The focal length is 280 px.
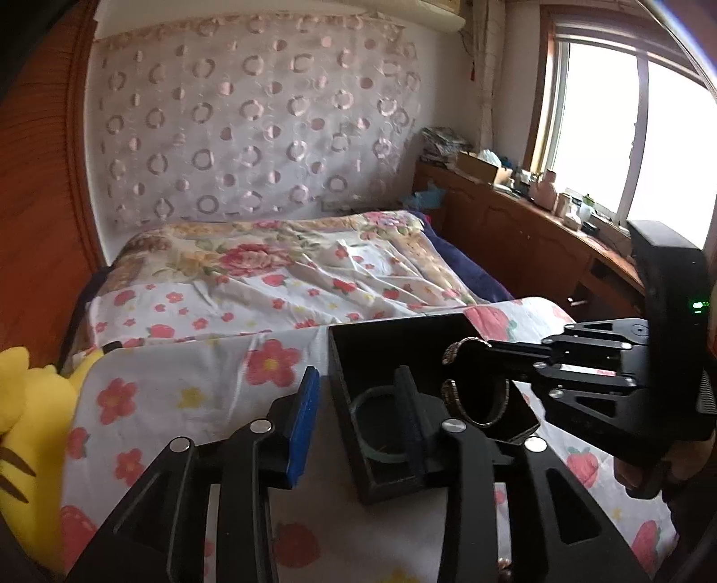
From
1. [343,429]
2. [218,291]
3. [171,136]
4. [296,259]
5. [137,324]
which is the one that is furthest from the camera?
[171,136]

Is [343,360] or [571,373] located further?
[343,360]

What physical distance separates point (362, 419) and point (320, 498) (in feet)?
0.240

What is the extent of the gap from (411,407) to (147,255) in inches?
42.69

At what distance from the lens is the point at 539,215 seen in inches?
44.91

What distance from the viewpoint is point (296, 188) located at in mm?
1777

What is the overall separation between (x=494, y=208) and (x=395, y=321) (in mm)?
1535

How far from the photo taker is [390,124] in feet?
5.514

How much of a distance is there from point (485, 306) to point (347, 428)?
10.91 inches

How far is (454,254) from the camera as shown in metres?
1.100

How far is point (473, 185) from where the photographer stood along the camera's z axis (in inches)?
59.68

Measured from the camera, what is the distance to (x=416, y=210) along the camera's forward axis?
1708 mm

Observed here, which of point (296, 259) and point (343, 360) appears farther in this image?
point (296, 259)

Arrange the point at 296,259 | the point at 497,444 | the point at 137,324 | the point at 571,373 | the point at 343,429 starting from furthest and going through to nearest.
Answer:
the point at 296,259 → the point at 137,324 → the point at 343,429 → the point at 571,373 → the point at 497,444

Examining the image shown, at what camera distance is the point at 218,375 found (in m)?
0.223

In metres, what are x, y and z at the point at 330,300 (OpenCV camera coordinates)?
(-0.077, -0.013, 0.759)

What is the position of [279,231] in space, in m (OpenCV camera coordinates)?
(-0.333, -0.310, 1.108)

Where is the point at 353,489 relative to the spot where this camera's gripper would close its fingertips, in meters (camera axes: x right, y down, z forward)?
(-0.003, 0.094, 0.031)

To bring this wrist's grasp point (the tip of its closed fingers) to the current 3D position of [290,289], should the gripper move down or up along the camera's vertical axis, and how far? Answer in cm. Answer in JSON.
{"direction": "up", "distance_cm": 7.9}

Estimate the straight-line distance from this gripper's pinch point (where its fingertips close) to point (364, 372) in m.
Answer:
0.105

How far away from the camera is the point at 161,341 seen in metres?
0.501

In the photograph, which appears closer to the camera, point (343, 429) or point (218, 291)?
point (343, 429)

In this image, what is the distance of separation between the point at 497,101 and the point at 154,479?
7.879 feet

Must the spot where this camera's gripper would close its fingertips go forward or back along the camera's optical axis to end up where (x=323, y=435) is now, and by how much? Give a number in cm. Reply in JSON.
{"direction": "forward", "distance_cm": 6.4}

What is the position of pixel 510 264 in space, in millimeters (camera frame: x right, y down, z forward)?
(863, -227, 1378)

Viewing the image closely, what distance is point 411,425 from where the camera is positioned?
0.082 meters

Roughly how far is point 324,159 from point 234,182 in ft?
2.101
